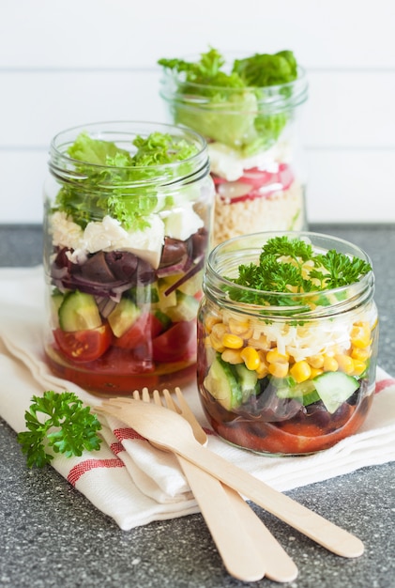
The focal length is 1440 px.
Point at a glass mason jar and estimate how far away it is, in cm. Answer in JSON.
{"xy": [125, 254], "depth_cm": 83.8}
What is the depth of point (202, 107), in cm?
95.1
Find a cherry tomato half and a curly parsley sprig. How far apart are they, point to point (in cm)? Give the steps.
Cherry tomato half: at (83, 343), depth: about 86.8 cm
Curly parsley sprig: at (296, 271), depth: about 78.4 cm
Gap in the image plane: about 12.9 cm
Depth gap = 86.8 - 78.4 = 8.4 cm
Total distance = sqrt(gap in the image plane^2 + depth gap^2) = sqrt(12.9^2 + 8.4^2) = 15.4 cm
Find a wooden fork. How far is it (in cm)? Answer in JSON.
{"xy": [227, 507], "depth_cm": 73.8}
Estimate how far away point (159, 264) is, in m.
0.850
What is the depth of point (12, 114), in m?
1.143
